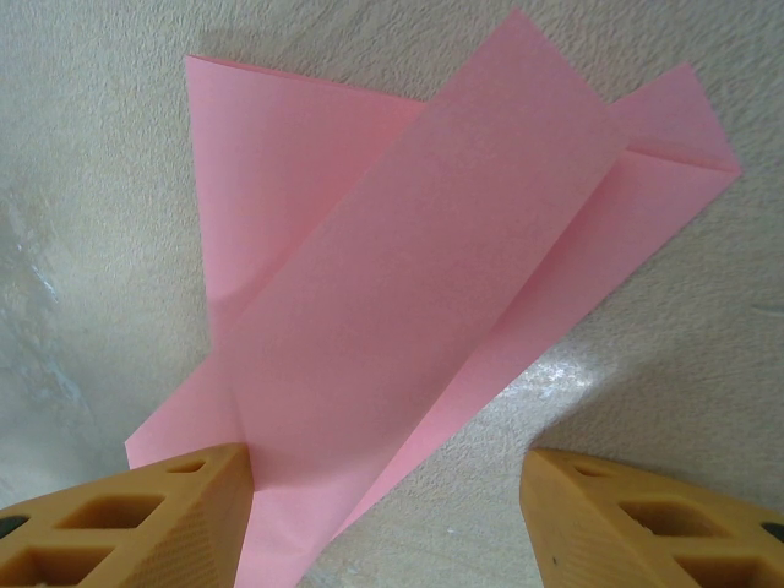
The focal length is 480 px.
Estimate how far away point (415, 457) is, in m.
0.099
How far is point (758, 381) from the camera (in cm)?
6.6
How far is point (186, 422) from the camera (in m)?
0.097
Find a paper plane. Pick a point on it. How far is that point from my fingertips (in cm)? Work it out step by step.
Where the fingertips would meet: at (392, 465), depth: about 9.4 cm
Paper plane: at (429, 268), depth: about 7.2 cm
Forward = object depth - fingertip depth = 7.2 - 9.4 = -2.2 cm
Right of the fingertips: about 0.5 cm
Down from the fingertips: about -3.7 cm
Total distance = sqrt(forward^2 + right^2 + down^2) = sqrt((-2.2)^2 + 0.5^2 + (-3.7)^2) = 4.3 cm
